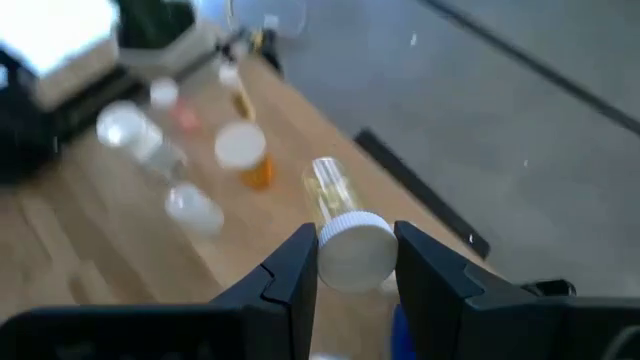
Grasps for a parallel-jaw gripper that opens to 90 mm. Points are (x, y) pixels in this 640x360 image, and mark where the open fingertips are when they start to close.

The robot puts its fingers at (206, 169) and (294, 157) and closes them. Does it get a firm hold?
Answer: Yes

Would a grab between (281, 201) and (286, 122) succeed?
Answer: No

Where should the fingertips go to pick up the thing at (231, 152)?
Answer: [[220, 179], [278, 141]]

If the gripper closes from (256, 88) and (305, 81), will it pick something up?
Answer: No

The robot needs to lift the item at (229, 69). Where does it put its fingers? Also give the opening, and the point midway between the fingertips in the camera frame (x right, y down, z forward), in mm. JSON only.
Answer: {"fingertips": [[221, 95], [256, 90]], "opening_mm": 38, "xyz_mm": [-90, -91, 337]}

